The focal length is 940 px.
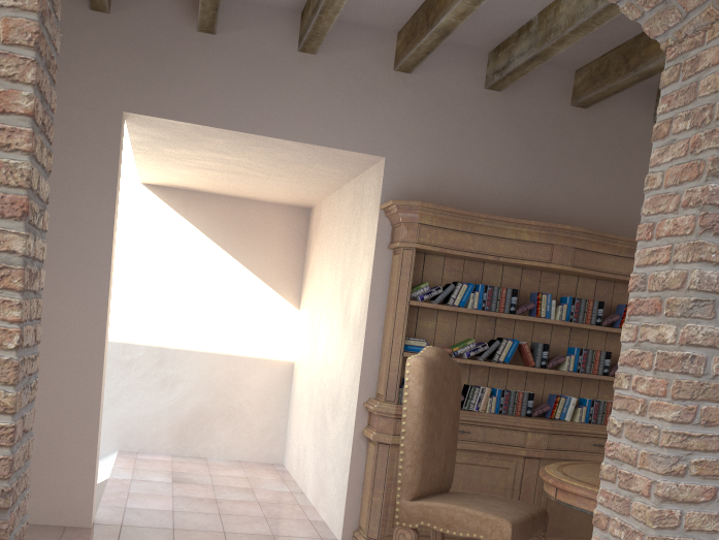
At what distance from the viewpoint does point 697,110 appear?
111 inches

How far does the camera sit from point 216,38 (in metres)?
5.36

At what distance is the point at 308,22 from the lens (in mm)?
5053

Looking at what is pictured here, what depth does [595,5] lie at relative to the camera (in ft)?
13.9

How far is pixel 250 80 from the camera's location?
5384 millimetres

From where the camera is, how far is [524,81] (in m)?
5.69

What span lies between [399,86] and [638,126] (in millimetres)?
1472

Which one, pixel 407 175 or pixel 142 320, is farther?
pixel 142 320

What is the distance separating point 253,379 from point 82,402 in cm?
316

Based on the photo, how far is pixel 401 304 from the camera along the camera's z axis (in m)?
5.21

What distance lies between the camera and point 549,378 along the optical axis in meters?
5.62

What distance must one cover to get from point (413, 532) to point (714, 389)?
6.02 ft

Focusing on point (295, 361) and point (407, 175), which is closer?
point (407, 175)

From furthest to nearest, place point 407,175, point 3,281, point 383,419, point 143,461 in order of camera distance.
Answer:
1. point 143,461
2. point 407,175
3. point 383,419
4. point 3,281

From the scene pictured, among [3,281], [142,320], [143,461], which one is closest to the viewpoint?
[3,281]

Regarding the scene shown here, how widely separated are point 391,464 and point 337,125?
1894 millimetres

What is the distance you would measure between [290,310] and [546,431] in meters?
3.51

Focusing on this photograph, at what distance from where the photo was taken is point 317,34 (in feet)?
16.7

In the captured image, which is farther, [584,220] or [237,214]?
[237,214]

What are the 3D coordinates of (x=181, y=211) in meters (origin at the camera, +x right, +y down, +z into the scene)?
(-1.48, -0.46, 8.17)

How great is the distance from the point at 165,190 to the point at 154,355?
1.37m

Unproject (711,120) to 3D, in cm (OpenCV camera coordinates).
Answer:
(100, -42, 276)

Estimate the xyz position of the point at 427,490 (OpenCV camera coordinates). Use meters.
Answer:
(0.31, 1.01, 4.23)
